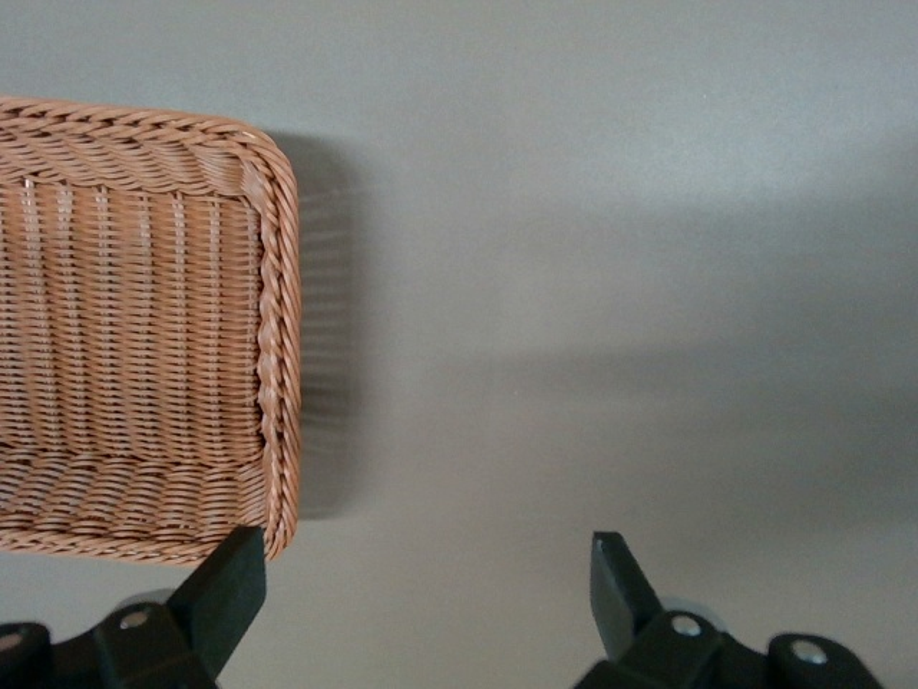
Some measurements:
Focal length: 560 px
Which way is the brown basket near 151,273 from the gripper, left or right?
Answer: left
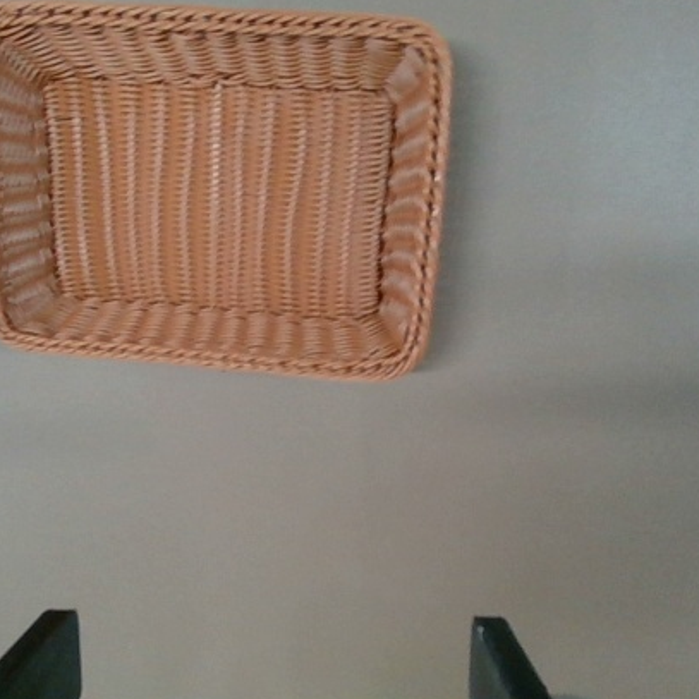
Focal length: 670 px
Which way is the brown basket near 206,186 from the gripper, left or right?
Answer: left
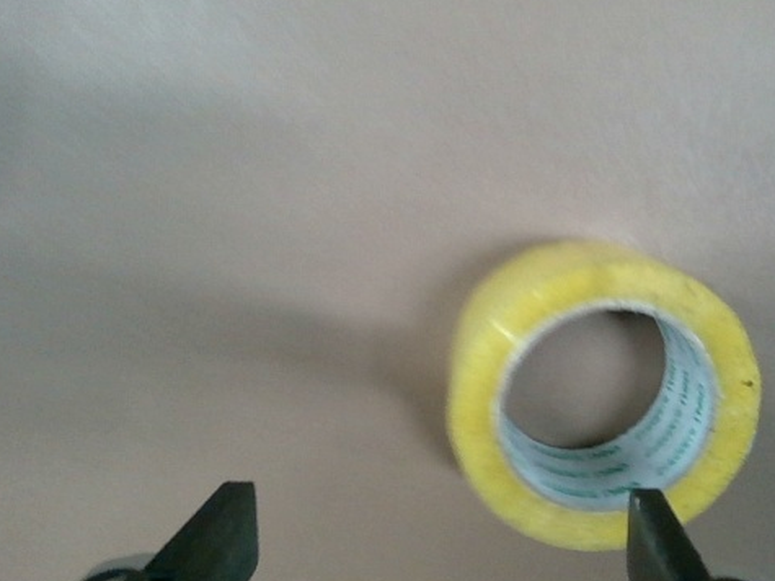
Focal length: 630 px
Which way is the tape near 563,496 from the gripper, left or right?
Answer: right
